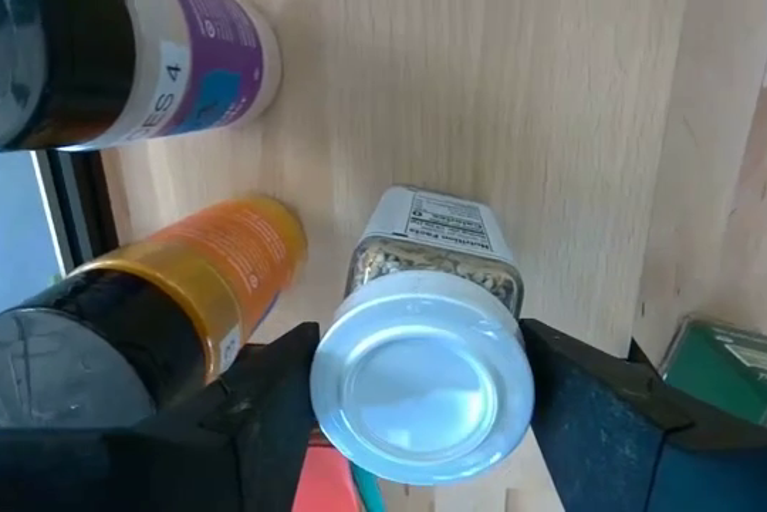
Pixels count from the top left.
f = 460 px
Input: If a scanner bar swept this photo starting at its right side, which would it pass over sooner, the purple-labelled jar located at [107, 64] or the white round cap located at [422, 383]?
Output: the white round cap
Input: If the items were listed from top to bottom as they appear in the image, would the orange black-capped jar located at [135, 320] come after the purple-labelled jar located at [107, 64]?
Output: yes
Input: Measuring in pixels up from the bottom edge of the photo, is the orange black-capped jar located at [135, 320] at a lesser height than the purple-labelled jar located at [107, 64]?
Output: yes
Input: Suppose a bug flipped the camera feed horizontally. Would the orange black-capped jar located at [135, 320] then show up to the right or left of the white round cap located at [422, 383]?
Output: right
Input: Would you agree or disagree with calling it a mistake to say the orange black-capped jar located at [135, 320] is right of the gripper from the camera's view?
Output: agree
